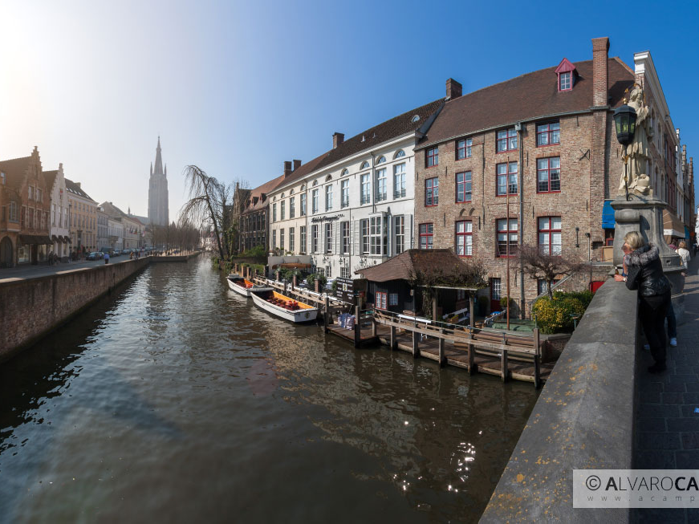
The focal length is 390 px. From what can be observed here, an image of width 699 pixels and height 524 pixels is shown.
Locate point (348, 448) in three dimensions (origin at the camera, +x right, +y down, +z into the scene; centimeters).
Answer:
(-7, 413, 874)

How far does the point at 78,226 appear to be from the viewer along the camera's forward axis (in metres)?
55.0

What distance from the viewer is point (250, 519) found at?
634cm

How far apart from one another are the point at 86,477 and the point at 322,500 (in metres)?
4.54

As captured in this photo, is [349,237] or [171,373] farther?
[349,237]

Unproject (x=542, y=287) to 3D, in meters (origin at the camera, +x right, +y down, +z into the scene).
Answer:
(8.91, 1.22, 19.88)

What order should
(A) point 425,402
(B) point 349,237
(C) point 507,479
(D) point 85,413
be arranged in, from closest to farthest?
(C) point 507,479, (D) point 85,413, (A) point 425,402, (B) point 349,237

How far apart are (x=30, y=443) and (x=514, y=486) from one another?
1017cm

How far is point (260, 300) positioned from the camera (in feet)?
81.0

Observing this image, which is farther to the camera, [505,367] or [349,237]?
[349,237]

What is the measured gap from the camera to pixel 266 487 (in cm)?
714

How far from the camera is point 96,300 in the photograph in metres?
25.1

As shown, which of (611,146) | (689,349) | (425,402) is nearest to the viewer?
(689,349)

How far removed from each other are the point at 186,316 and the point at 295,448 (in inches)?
621

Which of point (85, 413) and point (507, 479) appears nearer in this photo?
point (507, 479)

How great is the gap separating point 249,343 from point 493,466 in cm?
1118

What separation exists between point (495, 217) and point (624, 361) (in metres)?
18.9

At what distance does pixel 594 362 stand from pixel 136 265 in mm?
53698

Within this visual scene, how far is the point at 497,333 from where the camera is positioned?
46.9ft

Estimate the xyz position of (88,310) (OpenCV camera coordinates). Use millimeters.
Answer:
(-16377, 3029, 22474)

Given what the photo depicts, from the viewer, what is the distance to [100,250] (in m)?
69.7

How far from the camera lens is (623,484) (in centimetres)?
219

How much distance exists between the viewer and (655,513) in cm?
294
